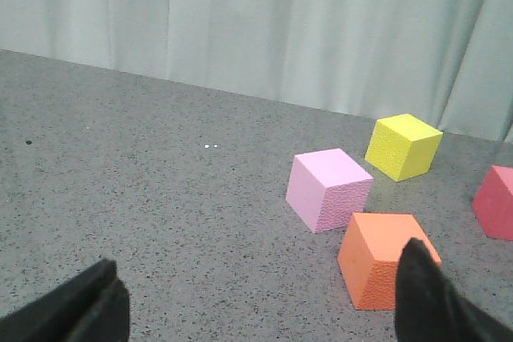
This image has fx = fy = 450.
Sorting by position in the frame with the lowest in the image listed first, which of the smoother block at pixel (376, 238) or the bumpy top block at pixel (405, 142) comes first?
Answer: The smoother block.
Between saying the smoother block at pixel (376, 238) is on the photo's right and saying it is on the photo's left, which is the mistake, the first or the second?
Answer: The second.
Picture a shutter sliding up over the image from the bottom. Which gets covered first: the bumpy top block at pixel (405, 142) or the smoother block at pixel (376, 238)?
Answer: The smoother block.
